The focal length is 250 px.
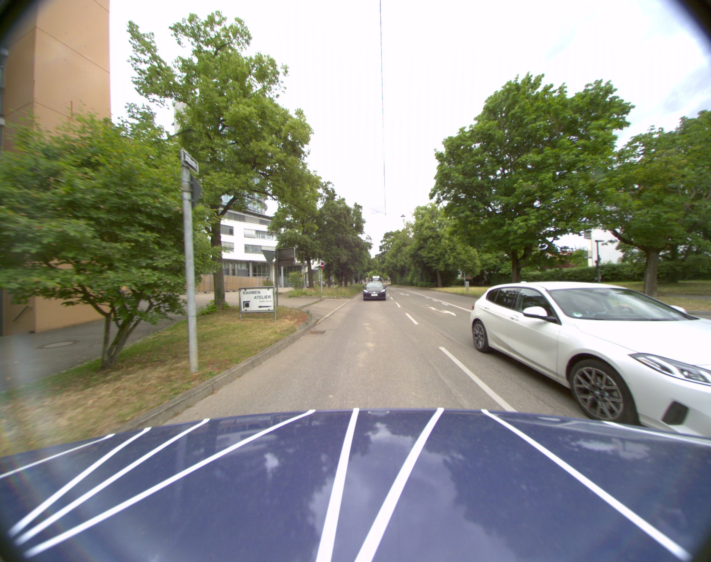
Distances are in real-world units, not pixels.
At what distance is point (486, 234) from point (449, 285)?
22.1 m

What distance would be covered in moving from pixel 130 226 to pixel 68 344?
6757mm

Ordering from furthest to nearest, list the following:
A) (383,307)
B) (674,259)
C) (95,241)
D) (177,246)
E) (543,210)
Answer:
(674,259) → (543,210) → (383,307) → (177,246) → (95,241)

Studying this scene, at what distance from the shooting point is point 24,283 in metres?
3.08

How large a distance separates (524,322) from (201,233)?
5.86 metres

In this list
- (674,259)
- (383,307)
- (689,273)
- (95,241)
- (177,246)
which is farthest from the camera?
(689,273)

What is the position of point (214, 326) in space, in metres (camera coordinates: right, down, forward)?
(-4.53, 1.35, 7.95)

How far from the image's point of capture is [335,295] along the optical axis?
71.5 ft

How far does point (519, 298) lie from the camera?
4125 millimetres

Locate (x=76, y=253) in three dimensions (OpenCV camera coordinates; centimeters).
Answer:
(-351, -38, 313)

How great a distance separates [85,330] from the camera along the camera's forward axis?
29.4 ft

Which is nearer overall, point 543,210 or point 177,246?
point 177,246

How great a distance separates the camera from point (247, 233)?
183 ft

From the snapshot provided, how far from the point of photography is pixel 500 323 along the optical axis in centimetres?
430

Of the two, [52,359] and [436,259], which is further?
[436,259]

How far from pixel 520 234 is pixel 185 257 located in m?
16.5

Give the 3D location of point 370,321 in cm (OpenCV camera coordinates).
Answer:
(55, 156, 1031)

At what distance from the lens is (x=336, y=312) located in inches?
528

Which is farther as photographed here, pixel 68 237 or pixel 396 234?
pixel 396 234

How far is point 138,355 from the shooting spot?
584cm

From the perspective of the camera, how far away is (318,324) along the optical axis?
9558 mm

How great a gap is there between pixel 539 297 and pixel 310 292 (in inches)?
728

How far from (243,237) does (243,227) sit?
7.38 ft
